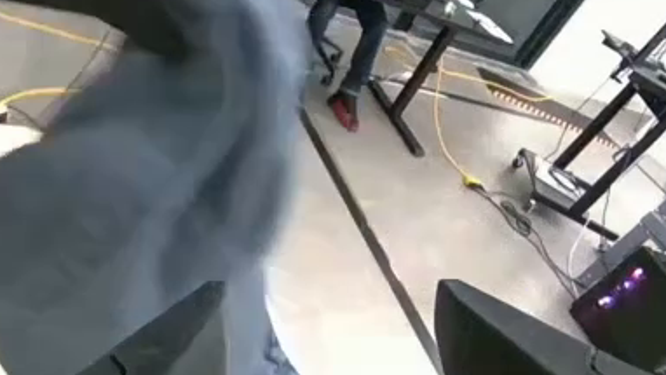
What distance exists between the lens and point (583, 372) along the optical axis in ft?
0.23

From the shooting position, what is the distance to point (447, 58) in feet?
16.79

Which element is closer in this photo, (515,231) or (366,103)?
(515,231)

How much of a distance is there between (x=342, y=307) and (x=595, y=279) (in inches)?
64.40

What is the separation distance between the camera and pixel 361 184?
2.91m

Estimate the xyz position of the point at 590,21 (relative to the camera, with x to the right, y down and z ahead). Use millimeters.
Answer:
(2279, -1474, 5258)

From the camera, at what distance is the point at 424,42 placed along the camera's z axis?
5.04m

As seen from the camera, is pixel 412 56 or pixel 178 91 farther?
pixel 412 56

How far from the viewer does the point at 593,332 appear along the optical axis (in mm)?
2817

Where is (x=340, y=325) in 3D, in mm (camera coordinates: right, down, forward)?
(25, 508, 2076)

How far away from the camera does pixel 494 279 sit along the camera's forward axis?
2.82m

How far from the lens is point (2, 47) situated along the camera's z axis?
7.593ft

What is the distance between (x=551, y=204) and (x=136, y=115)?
3.61 metres

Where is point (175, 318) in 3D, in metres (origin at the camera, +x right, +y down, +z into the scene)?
(-0.024, 0.020, 0.084)

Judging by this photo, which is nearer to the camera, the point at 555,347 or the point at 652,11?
the point at 555,347

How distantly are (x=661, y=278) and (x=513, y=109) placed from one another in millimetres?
2505

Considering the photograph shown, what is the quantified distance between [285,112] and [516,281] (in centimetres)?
295.3

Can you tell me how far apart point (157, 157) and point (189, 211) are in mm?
19

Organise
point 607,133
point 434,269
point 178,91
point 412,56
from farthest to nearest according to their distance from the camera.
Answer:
point 412,56 → point 607,133 → point 434,269 → point 178,91

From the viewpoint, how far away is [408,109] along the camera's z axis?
3.90 meters

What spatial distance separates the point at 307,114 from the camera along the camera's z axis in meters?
3.19

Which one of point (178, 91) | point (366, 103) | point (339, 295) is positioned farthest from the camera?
point (366, 103)

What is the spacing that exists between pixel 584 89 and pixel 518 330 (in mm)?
5706
